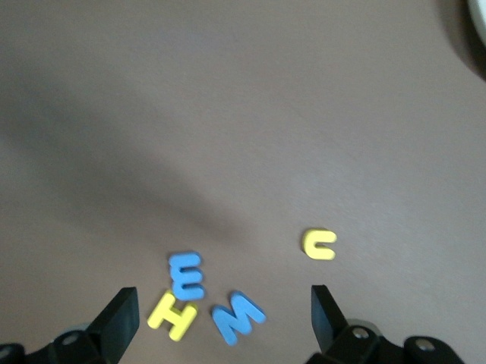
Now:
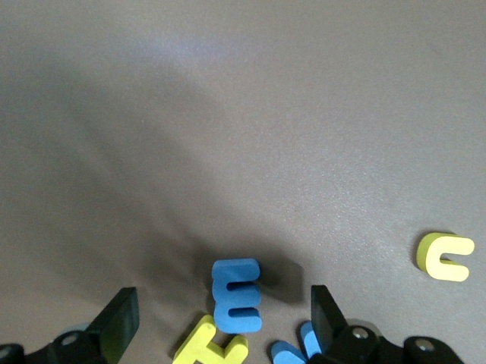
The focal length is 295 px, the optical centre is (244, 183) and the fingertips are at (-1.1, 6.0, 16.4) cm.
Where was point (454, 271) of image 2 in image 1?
[324, 253]
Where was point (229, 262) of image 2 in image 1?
[180, 254]
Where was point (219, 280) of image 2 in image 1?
[174, 266]
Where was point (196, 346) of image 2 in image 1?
[163, 310]
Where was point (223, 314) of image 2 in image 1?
[178, 288]
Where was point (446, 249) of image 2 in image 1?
[318, 239]
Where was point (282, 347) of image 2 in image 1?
[219, 308]
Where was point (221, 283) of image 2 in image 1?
[176, 268]
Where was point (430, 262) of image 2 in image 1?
[309, 247]
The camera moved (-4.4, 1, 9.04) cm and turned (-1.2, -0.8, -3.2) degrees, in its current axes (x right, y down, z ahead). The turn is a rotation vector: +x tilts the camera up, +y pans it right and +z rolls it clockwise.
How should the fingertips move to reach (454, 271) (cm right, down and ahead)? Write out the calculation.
In image 1: (324, 253)
Lens distortion: small
Without the rotation = (324, 253) rotated by (1.2, 0.8, 3.2) degrees = (324, 251)
Parallax in x = 324 - 454 = -130 px
Pixels from centre = 324 - 244 = 80 px
Depth = (focal length · move right - pixels from centre · move ahead) / parallax = (295 · (-4.4) - 80 · 9.04) / (-130) = (-1298 - 723.2) / (-130) = -2021.2 / (-130) = 15.5 cm
Right of the camera ≈ 11.2 cm
Down from the camera ≈ 4.7 cm
From the fingertips = (right, down, depth) - fingertips = (11.2, 4.7, 15.5) - (-1.1, 6.0, 16.4) = (12.3, -1.3, -0.9) cm
Between the fingers? no
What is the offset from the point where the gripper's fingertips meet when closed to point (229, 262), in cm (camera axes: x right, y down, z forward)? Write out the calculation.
In image 1: (180, 254)
Lens distortion: small
Without the rotation = (180, 254) rotated by (1.2, 0.8, 3.2) degrees = (181, 244)
Parallax in x = 181 - 229 = -48 px
Pixels from centre = 181 - 244 = -63 px
Depth = (focal length · move right - pixels from centre · move ahead) / parallax = (295 · (-4.4) - (-63) · 9.04) / (-48) = (-1298 - (-569.52)) / (-48) = -728.48 / (-48) = 15.2 cm
Right of the camera = (x - centre x) · depth / focal length = (229 - 244) · 15.2 / 295 = -0.8 cm
Down from the camera = (y - centre y) · depth / focal length = (262 - 183) · 15.2 / 295 = 4.1 cm
From the fingertips = (right, down, depth) - fingertips = (-0.8, 4.1, 15.2) - (-1.1, 6.0, 16.4) = (0.3, -1.9, -1.2) cm
Between the fingers? no
